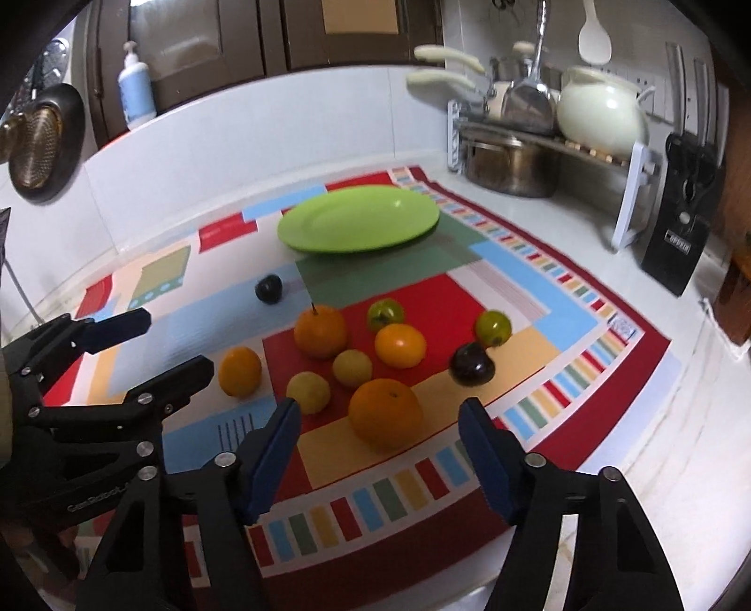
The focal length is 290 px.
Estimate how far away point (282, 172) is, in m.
0.452
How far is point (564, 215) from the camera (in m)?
0.397
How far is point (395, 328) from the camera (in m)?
0.195
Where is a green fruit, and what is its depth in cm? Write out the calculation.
Location: (494, 325)
Endpoints: (493, 310), (493, 346)
Span in pixels = 346 - 310 = 36 px
True span ≈ 2.6 cm
Depth = focal length * true span / span in pixels = 290 * 2.6 / 36 = 20.9 cm
